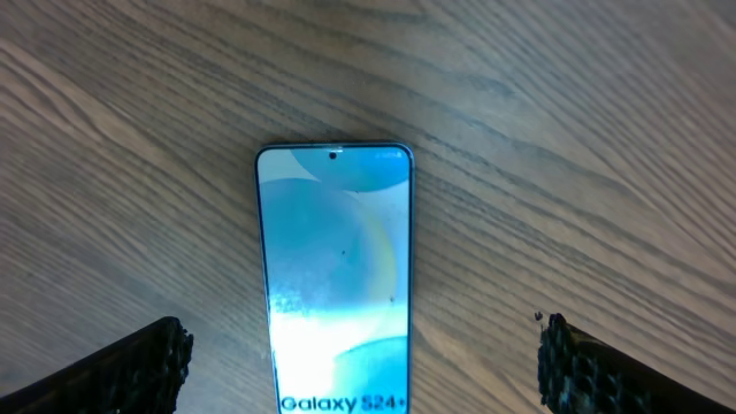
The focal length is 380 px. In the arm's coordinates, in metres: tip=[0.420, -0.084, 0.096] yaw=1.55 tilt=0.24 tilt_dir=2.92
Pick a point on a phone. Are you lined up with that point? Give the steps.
Phone: at (336, 188)
Where the gripper would land: (358, 235)
Gap right in the image: about -0.010 m
Gap up in the image: about 0.024 m
Image right, in the arm's axes = (cos(yaw), sin(yaw)) = (cos(1.55), sin(1.55)) = (0.021, 1.000)
Image up, in the arm's axes = (-sin(yaw), cos(yaw)) = (-1.000, 0.021)
Move = gap right * image right + gap up * image up = -0.010 * (0.021, 1.000) + 0.024 * (-1.000, 0.021) = (-0.024, -0.009) m
New position = tip + move = (0.420, -0.084) + (-0.024, -0.009) = (0.396, -0.093) m
Distance to move = sqrt((-0.024)^2 + (-0.009)^2) = 0.026 m
Lined up (within 0.02 m)? 0.026 >= 0.02, so no
